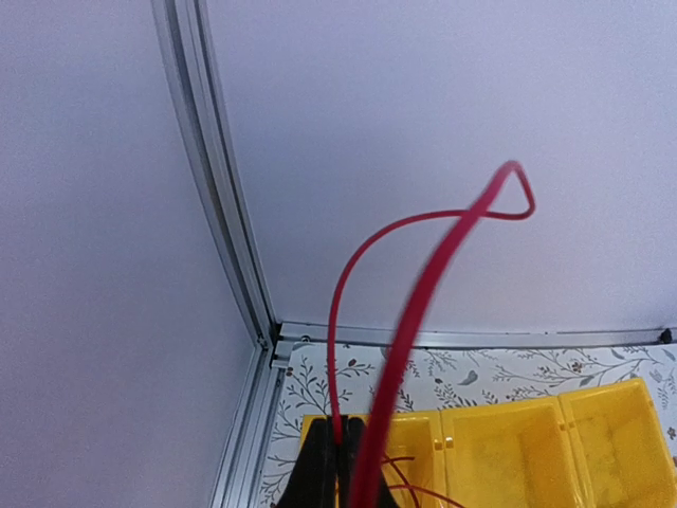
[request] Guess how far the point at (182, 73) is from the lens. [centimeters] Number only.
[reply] 24.1
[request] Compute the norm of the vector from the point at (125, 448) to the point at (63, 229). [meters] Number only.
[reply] 0.159
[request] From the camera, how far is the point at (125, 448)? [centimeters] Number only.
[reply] 20.2
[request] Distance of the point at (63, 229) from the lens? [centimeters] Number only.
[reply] 15.9
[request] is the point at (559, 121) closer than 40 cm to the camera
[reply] yes
